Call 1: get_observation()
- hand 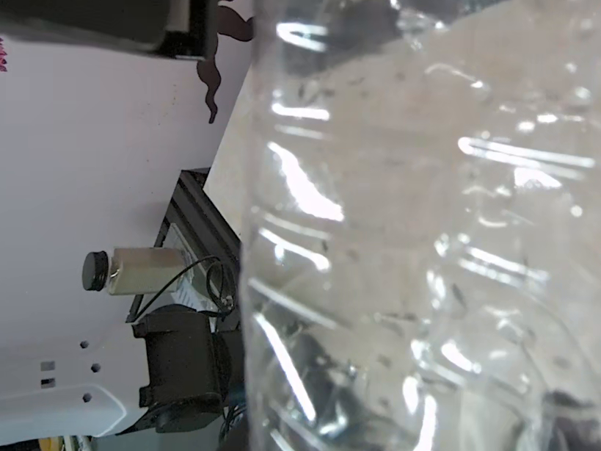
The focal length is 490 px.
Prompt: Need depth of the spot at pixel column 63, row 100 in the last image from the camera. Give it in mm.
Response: 635

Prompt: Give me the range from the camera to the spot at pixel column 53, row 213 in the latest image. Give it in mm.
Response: 703

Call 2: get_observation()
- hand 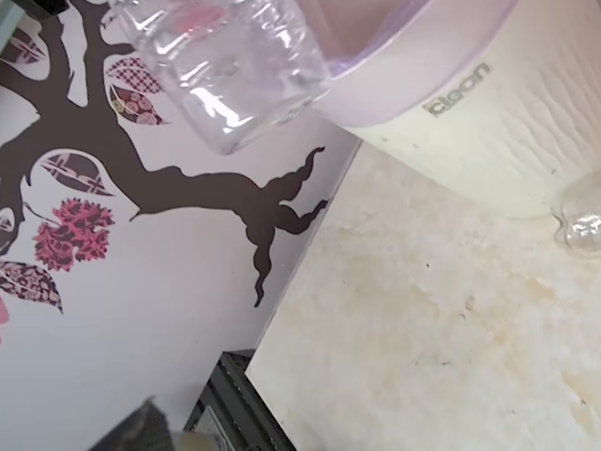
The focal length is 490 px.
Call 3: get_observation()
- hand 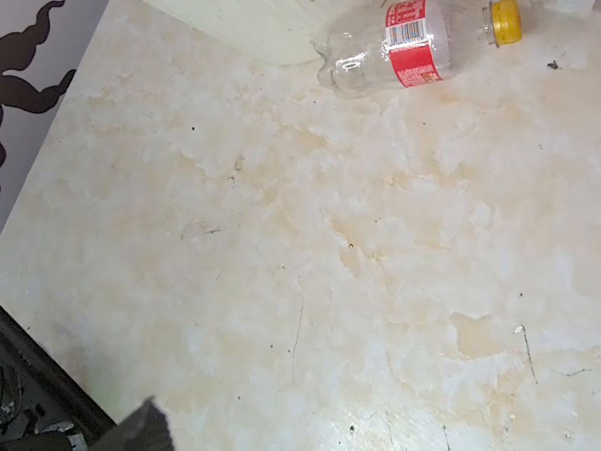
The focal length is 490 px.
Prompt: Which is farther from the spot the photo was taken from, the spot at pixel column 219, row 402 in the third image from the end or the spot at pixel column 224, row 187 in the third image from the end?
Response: spot at pixel column 224, row 187 in the third image from the end

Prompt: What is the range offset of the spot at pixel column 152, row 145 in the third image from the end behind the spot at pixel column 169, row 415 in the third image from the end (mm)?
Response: 283

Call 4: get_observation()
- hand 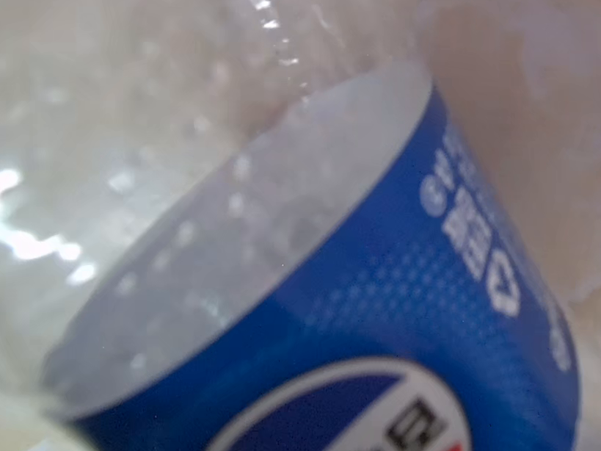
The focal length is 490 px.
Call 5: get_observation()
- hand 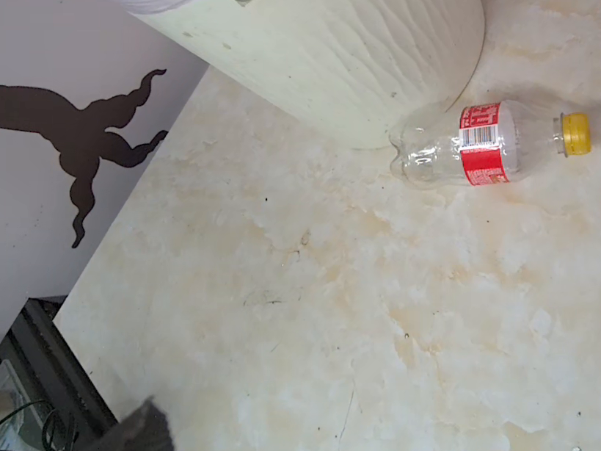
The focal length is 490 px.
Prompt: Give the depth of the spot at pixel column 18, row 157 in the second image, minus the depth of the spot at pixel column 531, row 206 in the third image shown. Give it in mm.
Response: 290

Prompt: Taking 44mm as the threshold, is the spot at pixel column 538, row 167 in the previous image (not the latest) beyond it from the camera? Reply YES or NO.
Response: YES

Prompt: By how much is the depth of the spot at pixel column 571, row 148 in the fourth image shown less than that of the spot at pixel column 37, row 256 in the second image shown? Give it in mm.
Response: 579

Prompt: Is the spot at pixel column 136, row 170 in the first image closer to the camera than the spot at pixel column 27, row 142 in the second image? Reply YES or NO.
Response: NO

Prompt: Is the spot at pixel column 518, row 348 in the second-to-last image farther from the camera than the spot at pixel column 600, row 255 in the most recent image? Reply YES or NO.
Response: NO

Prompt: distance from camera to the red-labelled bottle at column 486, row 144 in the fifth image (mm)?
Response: 349

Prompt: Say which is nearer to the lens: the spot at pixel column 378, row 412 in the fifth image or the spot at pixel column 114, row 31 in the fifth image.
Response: spot at pixel column 378, row 412 in the fifth image

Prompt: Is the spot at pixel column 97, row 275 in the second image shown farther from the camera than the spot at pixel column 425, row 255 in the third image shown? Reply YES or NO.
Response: YES

